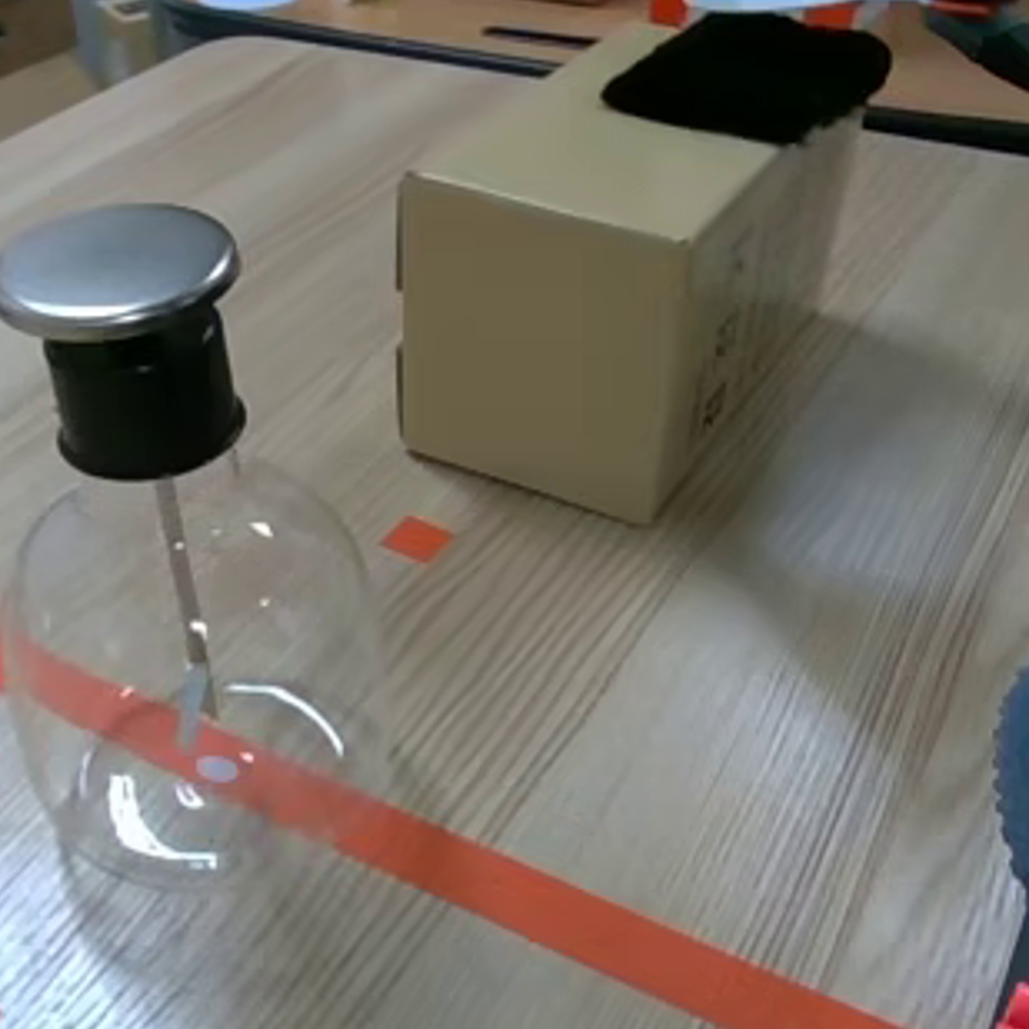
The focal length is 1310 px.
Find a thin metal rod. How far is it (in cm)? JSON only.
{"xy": [164, 487], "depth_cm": 27.3}
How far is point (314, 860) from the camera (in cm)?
33.9
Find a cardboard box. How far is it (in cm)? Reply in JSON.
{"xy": [611, 271], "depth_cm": 38.8}
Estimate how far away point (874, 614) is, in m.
0.402
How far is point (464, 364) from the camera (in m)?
0.437
